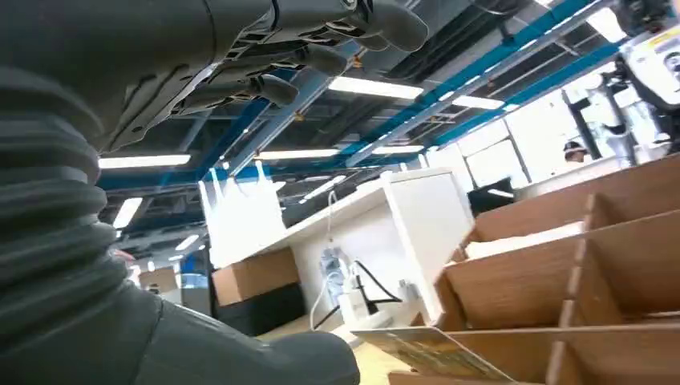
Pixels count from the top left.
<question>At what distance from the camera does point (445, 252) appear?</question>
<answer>around 585 mm</answer>
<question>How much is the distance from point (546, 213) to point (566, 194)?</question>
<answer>around 20 mm</answer>
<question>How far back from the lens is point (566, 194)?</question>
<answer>around 254 mm</answer>
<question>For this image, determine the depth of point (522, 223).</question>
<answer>around 278 mm</answer>
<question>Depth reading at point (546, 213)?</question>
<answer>around 264 mm</answer>
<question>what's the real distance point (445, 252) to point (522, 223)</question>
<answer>around 317 mm</answer>
